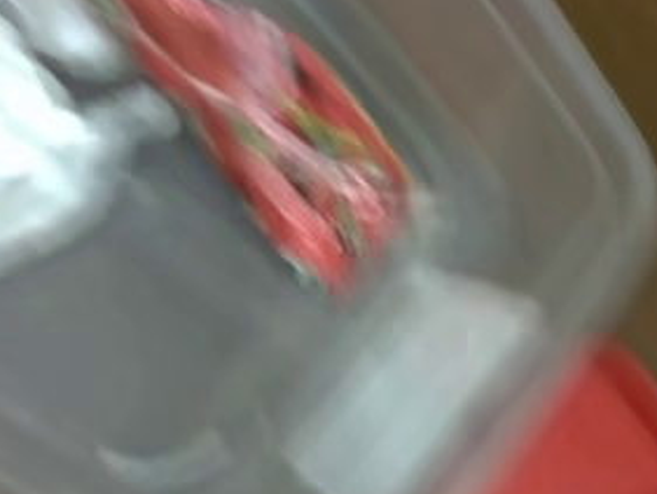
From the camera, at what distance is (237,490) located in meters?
0.28

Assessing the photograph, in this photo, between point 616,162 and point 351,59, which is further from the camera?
point 616,162

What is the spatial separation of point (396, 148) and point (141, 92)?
9.4cm

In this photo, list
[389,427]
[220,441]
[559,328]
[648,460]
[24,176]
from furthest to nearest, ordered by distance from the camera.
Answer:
1. [648,460]
2. [559,328]
3. [220,441]
4. [24,176]
5. [389,427]

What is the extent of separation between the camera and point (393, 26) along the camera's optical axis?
11.60 inches

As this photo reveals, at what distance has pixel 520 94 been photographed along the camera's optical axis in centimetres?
31.8

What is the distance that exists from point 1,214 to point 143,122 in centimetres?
4.9

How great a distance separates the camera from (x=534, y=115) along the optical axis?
1.054 feet

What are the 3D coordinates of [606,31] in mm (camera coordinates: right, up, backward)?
(125, 97, -333)

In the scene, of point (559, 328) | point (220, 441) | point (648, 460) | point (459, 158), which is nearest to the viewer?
point (220, 441)

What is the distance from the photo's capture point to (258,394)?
0.28 m

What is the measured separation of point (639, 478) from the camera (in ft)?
1.15

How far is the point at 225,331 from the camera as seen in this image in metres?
0.27

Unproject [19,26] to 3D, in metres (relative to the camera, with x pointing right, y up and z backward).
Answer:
(-0.084, 0.060, -0.235)

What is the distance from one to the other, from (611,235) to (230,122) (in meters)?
0.19

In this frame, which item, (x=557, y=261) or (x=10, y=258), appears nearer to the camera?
(x=10, y=258)

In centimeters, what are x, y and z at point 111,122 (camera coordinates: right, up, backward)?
(-6.2, 3.6, -24.4)

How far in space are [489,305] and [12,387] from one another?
15.0 centimetres

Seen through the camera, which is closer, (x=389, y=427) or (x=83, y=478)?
(x=389, y=427)

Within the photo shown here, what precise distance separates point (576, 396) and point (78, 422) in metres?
0.21

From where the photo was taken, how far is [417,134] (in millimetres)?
297

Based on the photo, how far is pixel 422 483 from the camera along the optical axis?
214mm

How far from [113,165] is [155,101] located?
0.02 meters
